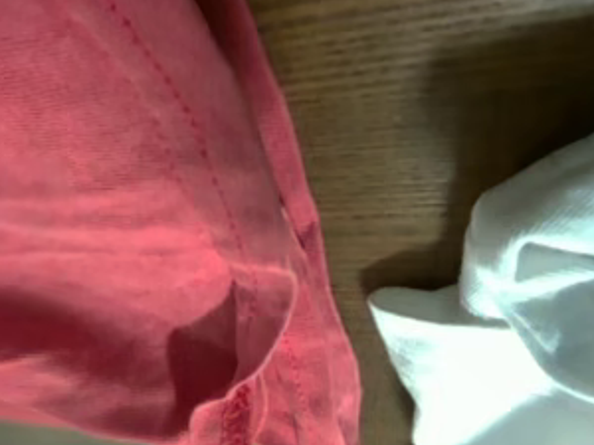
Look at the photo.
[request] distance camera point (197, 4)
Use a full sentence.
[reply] Point (197, 4) has a depth from the camera of 3.6in.
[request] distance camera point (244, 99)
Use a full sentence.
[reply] Point (244, 99) has a depth from the camera of 4.0in.
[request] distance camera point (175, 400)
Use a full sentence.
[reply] Point (175, 400) has a depth from the camera of 6.0in.
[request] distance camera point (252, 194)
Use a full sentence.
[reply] Point (252, 194) has a depth from the camera of 4.3in.
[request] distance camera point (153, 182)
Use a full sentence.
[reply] Point (153, 182) has a depth from the camera of 4.3in.
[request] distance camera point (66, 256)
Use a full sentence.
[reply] Point (66, 256) has a depth from the camera of 5.1in.
